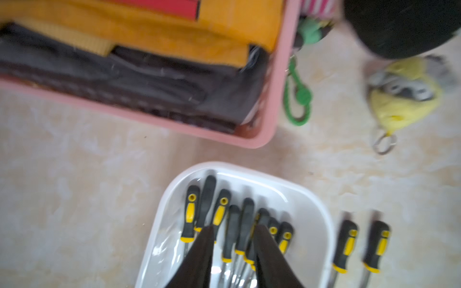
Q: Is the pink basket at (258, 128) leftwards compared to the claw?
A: no
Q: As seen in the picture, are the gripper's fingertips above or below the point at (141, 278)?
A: above
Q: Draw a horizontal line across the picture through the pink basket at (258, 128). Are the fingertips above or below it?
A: below
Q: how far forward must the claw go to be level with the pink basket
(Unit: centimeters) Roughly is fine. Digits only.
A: 6
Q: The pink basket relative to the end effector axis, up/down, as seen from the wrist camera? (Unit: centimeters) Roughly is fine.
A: 4 up
